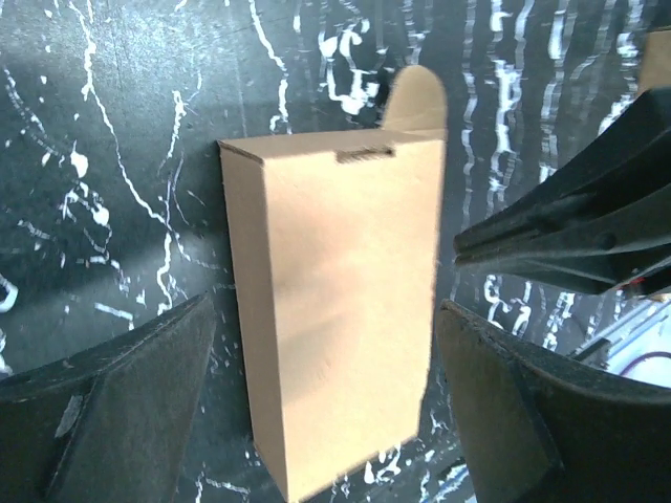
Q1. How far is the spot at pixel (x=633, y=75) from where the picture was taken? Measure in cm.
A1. approx. 36.7 cm

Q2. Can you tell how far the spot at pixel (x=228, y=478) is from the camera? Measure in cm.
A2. approx. 25.4 cm

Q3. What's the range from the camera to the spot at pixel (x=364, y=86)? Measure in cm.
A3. approx. 21.8 cm

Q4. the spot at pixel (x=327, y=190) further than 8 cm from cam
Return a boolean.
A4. true

